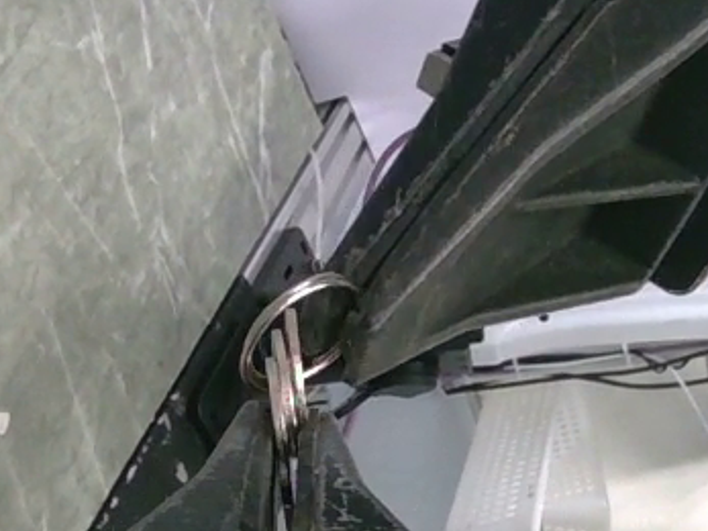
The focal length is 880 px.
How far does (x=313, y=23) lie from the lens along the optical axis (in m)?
0.767

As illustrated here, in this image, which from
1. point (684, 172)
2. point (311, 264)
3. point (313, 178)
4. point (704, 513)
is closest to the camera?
point (684, 172)

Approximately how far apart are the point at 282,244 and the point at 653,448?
72.3 cm

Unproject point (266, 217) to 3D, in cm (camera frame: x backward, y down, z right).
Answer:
(-63.2, -3.3, -6.3)

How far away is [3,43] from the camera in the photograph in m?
0.427

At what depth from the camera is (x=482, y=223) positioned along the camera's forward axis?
0.130m

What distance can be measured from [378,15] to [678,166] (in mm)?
619

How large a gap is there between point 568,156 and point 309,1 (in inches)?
25.54

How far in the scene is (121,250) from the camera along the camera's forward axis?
47.8cm

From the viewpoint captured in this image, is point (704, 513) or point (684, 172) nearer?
point (684, 172)

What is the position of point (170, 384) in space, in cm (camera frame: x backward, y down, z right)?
(-49.7, 6.8, -10.5)

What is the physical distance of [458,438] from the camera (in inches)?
36.48

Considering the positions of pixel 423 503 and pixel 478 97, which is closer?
pixel 478 97

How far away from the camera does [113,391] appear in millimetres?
452

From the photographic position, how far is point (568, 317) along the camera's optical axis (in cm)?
49.6

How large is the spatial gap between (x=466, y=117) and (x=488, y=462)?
2.620ft

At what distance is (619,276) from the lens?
170mm

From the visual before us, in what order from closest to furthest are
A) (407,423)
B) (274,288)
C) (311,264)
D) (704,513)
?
(274,288) < (311,264) < (407,423) < (704,513)

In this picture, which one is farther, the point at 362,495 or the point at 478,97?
the point at 478,97

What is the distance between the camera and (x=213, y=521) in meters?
0.091

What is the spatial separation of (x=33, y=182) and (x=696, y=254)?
0.340 m

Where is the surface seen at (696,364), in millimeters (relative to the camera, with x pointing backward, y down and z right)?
(-878, 99, 340)

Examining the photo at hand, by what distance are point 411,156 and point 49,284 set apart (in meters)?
0.331
